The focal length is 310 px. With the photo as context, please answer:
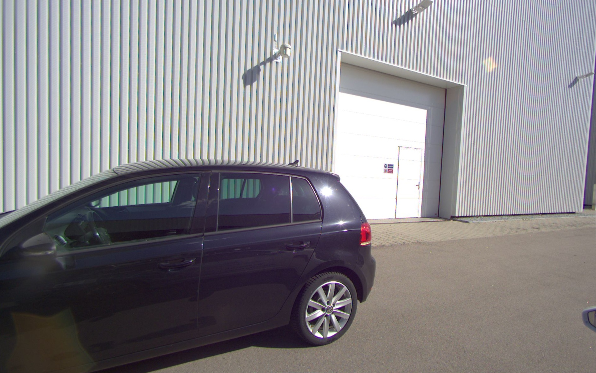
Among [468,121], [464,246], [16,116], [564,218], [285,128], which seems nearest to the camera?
[16,116]

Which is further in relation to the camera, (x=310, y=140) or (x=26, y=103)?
(x=310, y=140)

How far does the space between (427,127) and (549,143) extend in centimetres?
695

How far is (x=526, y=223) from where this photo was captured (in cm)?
1018

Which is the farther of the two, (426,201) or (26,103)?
(426,201)

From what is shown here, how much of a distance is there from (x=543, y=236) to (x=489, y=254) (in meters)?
3.47

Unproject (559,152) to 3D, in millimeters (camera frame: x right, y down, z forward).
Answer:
(11614, -1549, 13686)

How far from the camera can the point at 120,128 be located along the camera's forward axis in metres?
5.69

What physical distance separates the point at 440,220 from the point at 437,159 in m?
2.24

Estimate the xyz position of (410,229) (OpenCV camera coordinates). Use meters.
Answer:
(2.86, 1.02, 7.90)

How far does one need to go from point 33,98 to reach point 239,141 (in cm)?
357

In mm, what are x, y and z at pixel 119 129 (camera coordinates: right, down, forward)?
(-3371, -1059, 5714)

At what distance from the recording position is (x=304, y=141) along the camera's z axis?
7.58m

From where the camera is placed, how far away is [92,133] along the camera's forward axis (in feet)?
18.0

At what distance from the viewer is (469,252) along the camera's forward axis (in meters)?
6.00

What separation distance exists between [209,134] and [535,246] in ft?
25.1

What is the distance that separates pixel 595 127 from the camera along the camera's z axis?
20.8m

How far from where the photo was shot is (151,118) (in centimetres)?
596

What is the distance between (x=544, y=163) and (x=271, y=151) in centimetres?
1263

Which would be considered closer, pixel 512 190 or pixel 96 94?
pixel 96 94

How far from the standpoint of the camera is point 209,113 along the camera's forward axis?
6480mm

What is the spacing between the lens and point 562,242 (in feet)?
24.5

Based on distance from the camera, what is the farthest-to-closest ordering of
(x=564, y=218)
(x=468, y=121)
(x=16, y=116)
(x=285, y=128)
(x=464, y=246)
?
(x=564, y=218) > (x=468, y=121) > (x=285, y=128) > (x=464, y=246) > (x=16, y=116)
